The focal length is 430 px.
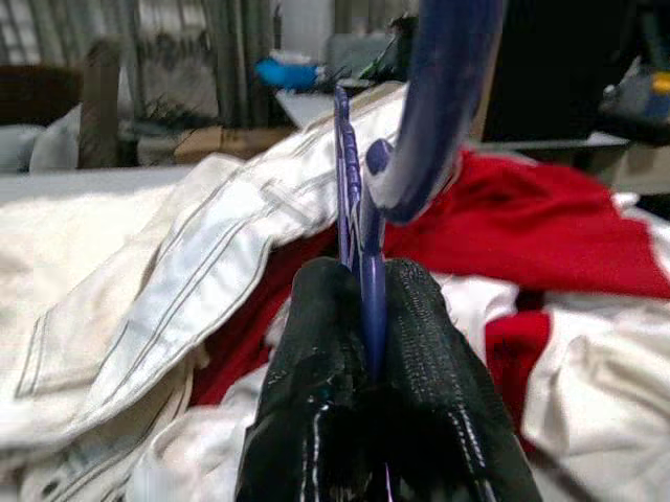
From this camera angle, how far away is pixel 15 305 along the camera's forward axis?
351mm

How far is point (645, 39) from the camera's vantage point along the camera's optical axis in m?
1.020

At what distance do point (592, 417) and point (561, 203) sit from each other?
21.1 cm

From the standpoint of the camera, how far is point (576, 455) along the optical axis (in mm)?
201

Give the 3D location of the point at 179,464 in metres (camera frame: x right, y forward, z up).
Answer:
(-0.064, 0.173, -0.090)

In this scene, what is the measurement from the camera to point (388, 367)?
0.064 meters

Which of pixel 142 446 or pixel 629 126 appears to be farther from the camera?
pixel 629 126

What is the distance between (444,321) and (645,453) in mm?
193

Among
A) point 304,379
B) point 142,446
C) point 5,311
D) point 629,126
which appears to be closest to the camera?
point 304,379

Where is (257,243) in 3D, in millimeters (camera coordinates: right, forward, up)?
(-40, 220, 3)

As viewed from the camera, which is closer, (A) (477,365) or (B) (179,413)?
(A) (477,365)

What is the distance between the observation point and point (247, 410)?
7.36 inches

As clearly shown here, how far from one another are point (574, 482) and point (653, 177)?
1.055 meters

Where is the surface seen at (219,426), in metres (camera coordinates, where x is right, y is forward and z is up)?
(-0.048, 0.176, -0.075)

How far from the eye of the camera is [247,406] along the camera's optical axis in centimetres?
19.3

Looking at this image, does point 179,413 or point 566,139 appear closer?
point 179,413

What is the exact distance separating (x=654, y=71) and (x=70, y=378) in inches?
50.47

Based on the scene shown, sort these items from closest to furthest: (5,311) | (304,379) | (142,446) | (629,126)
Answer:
1. (304,379)
2. (142,446)
3. (5,311)
4. (629,126)

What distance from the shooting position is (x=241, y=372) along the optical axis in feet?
0.771

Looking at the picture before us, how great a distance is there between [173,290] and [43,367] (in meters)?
0.117

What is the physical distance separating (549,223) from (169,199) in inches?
14.12

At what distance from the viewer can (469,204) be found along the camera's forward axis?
343mm

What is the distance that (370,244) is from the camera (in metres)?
0.078
